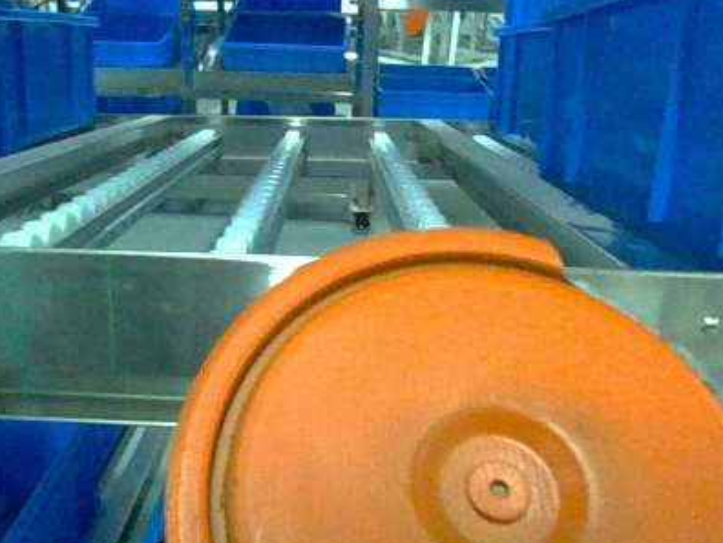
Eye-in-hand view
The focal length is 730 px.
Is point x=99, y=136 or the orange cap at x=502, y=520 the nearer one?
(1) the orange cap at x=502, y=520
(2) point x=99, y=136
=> (1)
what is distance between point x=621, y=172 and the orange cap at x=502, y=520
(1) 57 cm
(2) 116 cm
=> (1)
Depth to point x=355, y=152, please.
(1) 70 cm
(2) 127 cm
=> (2)
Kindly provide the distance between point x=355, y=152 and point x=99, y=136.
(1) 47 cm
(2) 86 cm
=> (1)
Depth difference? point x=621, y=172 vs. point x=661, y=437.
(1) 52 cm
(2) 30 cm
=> (1)
